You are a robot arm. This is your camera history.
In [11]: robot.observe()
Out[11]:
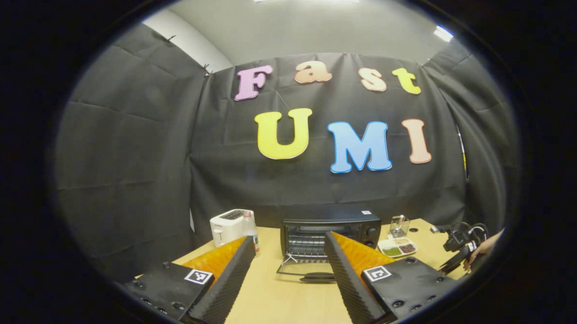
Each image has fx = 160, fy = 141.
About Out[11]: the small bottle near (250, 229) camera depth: 21 inches
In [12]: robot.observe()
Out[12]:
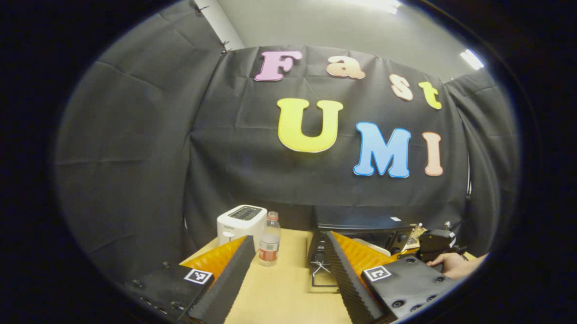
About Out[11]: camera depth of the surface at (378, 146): 32 inches
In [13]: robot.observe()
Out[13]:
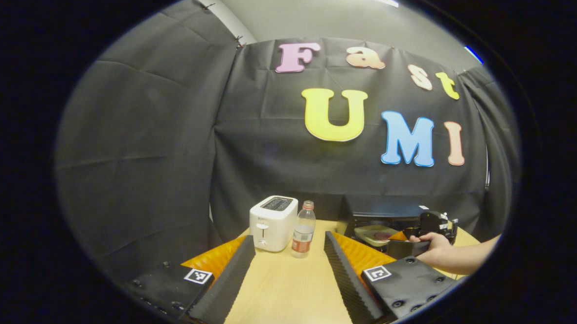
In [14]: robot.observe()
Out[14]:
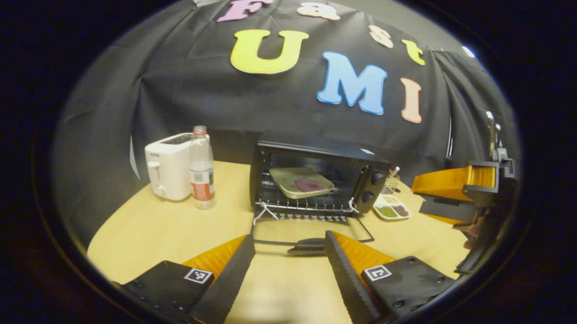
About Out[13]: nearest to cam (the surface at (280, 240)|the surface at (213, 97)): The surface at (280, 240)
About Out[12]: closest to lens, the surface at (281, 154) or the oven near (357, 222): The oven near (357, 222)
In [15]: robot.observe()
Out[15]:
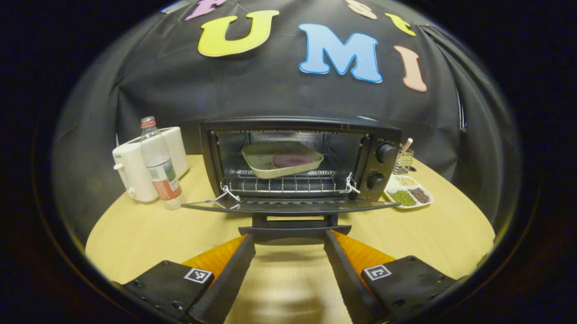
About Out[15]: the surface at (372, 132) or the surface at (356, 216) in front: The surface at (372, 132)
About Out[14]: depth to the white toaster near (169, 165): 12 inches
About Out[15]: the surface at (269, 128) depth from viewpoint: 9 inches
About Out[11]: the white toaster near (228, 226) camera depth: 21 inches
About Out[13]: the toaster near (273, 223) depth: 18 inches
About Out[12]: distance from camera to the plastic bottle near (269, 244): 16 inches
